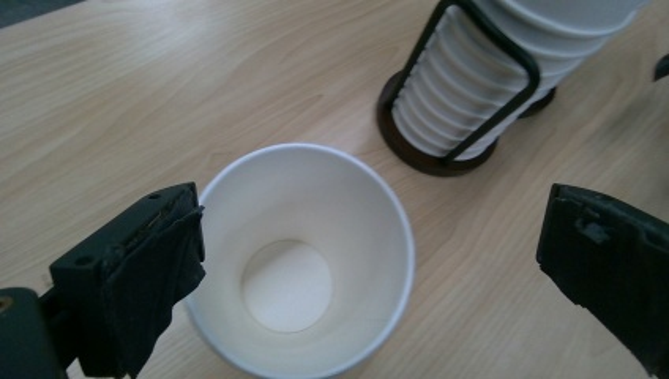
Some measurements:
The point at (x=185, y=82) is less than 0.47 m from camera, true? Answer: Yes.
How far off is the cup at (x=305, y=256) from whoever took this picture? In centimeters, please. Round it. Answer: 23 cm.
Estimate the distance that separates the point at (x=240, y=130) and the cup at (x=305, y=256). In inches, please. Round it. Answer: 4 in.
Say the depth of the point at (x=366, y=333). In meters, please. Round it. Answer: 0.13 m.
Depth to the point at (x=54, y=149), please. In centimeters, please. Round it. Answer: 24 cm.
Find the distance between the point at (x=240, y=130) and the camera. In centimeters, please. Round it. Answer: 27 cm.
